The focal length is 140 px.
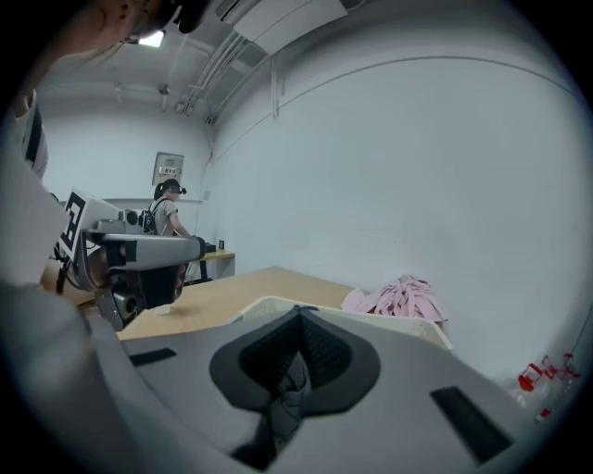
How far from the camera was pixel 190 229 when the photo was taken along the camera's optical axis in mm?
2077

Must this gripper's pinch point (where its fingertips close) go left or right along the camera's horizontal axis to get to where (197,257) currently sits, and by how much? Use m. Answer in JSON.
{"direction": "left", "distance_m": 0.095}

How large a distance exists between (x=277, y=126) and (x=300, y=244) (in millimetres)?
1046

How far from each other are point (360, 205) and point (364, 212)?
0.129ft

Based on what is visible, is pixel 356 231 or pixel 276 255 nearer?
pixel 356 231

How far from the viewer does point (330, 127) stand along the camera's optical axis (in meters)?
0.73

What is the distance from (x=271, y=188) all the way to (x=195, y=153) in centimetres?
208.7

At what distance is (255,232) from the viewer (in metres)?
1.28

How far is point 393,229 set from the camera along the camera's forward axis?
585 millimetres

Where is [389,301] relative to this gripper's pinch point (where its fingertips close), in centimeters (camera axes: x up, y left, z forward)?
(-15.6, -31.7, 29.9)

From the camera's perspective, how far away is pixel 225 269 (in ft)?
6.05

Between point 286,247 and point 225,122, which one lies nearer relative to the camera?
point 286,247

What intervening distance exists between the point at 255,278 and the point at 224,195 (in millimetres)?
1414

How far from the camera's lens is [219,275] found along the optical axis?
206.3cm

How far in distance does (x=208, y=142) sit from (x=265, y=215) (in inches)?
88.86

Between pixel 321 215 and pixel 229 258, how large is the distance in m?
1.44

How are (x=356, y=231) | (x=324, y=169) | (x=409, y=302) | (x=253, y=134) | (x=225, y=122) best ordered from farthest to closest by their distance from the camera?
1. (x=225, y=122)
2. (x=253, y=134)
3. (x=324, y=169)
4. (x=356, y=231)
5. (x=409, y=302)

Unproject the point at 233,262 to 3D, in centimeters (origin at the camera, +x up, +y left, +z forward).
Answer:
(-28.4, 82.7, 165.9)

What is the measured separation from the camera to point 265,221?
3.842ft

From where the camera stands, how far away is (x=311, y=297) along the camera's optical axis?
613 mm

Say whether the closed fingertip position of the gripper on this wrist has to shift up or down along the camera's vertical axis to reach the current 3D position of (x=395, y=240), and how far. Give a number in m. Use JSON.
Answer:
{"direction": "up", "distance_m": 0.052}

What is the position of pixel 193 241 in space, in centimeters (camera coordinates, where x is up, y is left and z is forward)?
(-0.1, 10.5, 12.0)

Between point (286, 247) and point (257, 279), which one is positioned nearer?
point (257, 279)

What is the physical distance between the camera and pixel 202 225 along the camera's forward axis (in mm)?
2213

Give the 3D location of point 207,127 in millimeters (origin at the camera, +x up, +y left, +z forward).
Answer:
(2103, 1704, 1907)

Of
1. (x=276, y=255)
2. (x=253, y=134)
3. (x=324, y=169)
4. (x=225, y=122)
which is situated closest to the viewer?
(x=324, y=169)

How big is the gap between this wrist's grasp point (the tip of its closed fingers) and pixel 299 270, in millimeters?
877
